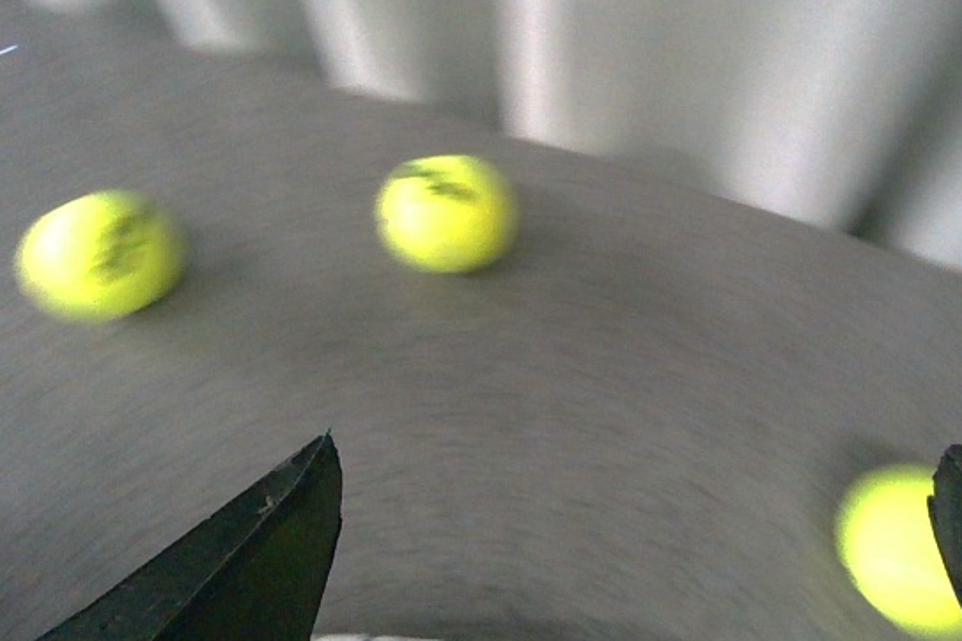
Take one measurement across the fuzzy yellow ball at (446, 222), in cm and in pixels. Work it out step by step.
Physical span: about 6.5 cm
Endpoints: (446, 156), (446, 271)
Apparent span = 271 - 156 = 115 px
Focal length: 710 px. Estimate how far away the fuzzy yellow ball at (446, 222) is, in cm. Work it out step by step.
Depth = focal length * physical span / apparent span = 710 * 6.5 / 115 = 40.1 cm
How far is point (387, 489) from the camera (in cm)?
35.4
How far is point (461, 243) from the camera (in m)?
0.391
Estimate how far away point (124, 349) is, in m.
0.402
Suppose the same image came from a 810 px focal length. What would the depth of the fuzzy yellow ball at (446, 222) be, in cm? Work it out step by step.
Depth = focal length * physical span / apparent span = 810 * 6.5 / 115 = 45.8 cm
